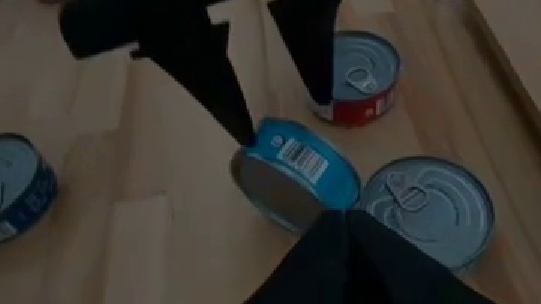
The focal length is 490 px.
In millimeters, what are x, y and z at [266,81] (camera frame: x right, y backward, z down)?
(-3, -451, -65)

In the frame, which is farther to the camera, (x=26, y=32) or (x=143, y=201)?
(x=26, y=32)

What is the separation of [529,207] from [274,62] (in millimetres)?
255

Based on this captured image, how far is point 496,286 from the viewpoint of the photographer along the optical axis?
305 millimetres

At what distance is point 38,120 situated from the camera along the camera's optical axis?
1.503 feet

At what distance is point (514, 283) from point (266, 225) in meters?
0.171

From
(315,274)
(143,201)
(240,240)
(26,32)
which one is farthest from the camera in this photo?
(26,32)

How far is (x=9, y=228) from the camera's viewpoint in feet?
1.219

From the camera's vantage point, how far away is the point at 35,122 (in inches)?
18.06

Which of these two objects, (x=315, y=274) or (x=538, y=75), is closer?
(x=315, y=274)

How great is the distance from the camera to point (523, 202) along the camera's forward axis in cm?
33.9

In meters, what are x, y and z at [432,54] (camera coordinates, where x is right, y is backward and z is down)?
(0.151, -0.444, -0.090)

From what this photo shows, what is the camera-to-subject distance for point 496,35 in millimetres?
386

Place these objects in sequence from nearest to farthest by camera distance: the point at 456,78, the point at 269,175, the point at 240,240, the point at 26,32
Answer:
the point at 269,175, the point at 240,240, the point at 456,78, the point at 26,32

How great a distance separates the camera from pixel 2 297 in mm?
351

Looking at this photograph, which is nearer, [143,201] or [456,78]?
[143,201]

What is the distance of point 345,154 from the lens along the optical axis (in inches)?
15.25

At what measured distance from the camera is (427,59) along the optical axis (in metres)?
0.442

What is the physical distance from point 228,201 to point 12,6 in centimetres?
40.6

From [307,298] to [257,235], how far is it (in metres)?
0.290

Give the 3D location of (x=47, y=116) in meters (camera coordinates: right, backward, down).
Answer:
(-0.206, -0.461, -0.033)

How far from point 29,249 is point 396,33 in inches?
14.52

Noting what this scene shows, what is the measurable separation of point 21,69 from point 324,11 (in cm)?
36.3
